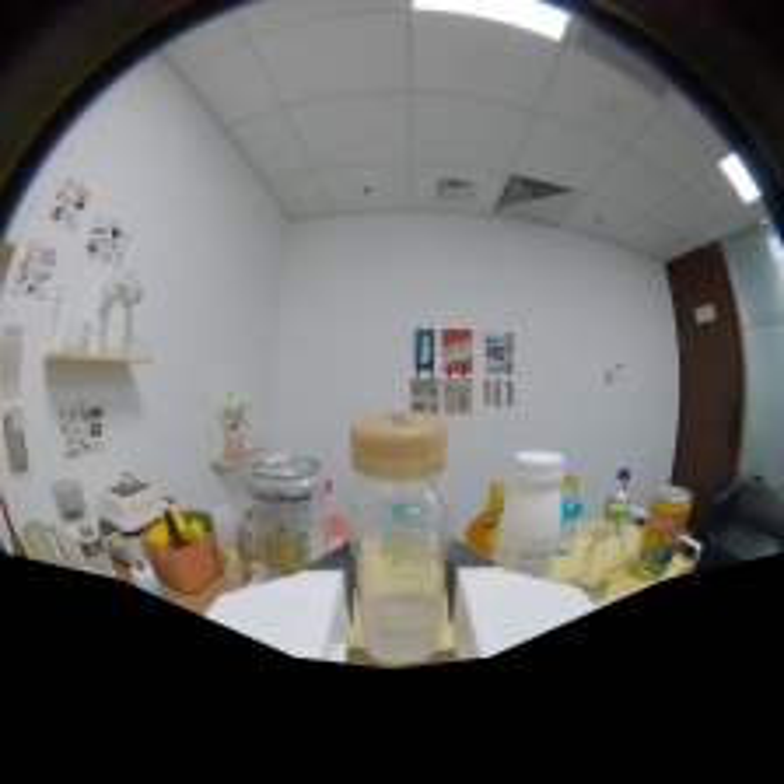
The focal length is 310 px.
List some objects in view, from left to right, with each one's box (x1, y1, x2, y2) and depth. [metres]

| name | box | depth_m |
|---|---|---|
| orange basket | [144, 532, 220, 595] | 0.521 |
| clear glass bottle | [238, 511, 262, 581] | 0.621 |
| silver can | [245, 455, 329, 578] | 0.183 |
| clear glass bottle | [466, 483, 504, 560] | 0.298 |
| white plastic bottle | [497, 452, 564, 578] | 0.190 |
| clear glass bottle | [556, 476, 584, 556] | 0.287 |
| clear glass bottle | [581, 500, 626, 602] | 0.188 |
| clear glass bottle | [612, 469, 634, 518] | 0.291 |

